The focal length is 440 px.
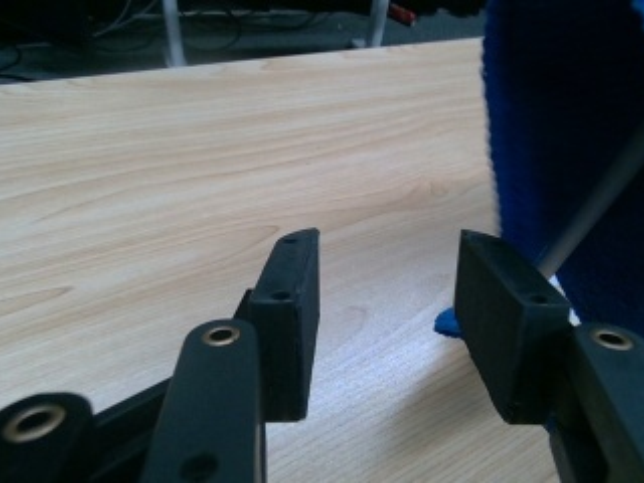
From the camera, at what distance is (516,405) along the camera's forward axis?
7.6cm

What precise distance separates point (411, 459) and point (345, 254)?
0.333 ft

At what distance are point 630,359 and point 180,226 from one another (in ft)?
0.68

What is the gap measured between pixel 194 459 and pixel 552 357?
0.191ft

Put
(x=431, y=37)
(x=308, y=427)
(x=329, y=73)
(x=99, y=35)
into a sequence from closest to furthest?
(x=308, y=427)
(x=329, y=73)
(x=99, y=35)
(x=431, y=37)

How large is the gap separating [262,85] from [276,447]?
9.98 inches

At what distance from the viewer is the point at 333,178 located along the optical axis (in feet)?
0.87

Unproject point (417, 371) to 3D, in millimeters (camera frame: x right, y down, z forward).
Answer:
(42, 56, 187)

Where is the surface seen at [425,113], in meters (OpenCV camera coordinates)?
(0.078, -0.097, 0.326)

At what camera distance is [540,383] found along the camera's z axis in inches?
2.91

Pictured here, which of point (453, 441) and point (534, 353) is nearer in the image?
point (534, 353)

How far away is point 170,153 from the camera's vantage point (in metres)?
0.26

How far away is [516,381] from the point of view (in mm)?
75

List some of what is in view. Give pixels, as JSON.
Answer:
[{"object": "towel", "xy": [602, 151]}]

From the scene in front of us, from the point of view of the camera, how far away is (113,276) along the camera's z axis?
0.20 metres

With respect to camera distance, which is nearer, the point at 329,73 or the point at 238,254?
the point at 238,254

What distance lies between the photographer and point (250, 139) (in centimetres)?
28.1

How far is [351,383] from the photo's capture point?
18.1cm
